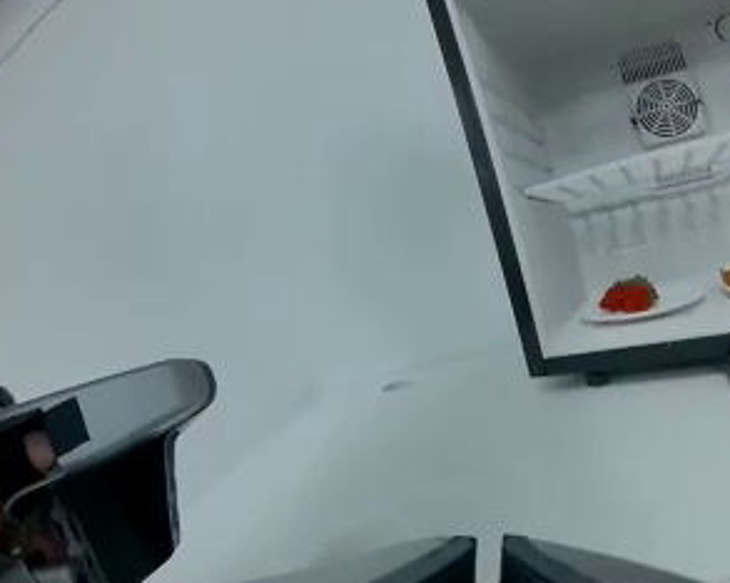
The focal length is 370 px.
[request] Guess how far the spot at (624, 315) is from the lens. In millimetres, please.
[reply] 324
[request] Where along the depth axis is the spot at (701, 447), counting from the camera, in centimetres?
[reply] 17.4
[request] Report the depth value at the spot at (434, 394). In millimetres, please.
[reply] 539
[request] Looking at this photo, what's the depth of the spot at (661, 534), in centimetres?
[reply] 13.2
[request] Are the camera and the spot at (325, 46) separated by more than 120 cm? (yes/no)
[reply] no
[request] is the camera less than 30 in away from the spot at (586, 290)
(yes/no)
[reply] yes
